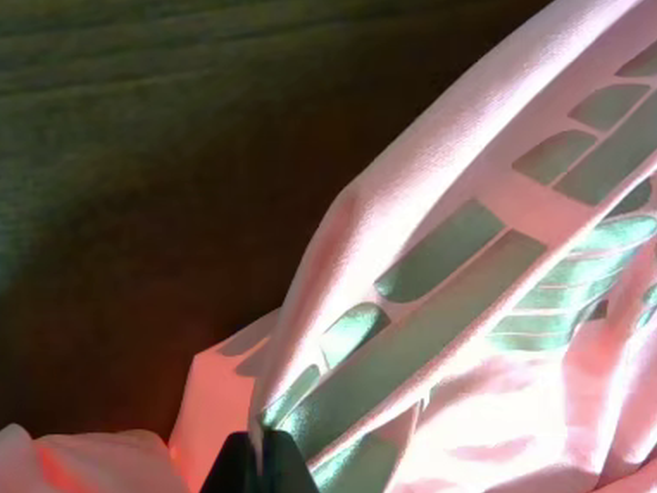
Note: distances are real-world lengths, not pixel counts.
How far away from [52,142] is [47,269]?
0.033 meters

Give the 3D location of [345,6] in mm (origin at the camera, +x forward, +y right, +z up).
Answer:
(142, 4, 60)

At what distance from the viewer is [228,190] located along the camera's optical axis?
0.481ft

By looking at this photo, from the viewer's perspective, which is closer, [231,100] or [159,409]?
[231,100]

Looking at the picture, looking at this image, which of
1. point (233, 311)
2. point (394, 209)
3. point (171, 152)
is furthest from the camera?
point (233, 311)

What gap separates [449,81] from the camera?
0.528ft

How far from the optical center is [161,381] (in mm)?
159

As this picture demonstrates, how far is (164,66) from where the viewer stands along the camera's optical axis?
0.129 meters

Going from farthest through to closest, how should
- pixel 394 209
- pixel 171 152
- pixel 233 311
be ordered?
1. pixel 233 311
2. pixel 171 152
3. pixel 394 209

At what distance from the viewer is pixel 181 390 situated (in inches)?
6.43

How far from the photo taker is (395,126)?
160mm

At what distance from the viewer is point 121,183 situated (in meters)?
0.135

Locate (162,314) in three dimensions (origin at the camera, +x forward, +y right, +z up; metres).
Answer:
(0.152, -0.046, -0.019)

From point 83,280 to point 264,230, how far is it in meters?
0.050

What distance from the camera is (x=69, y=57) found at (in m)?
0.120

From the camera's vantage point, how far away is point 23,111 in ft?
0.394

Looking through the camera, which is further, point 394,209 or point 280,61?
point 280,61

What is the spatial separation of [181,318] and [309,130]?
0.206ft

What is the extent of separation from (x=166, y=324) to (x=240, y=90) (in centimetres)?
6.7

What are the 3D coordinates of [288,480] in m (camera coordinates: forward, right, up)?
(0.073, -0.005, -0.031)

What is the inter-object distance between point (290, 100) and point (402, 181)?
1.78 inches

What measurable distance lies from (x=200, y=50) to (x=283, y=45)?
0.068ft

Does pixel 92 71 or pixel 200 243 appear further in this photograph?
pixel 200 243
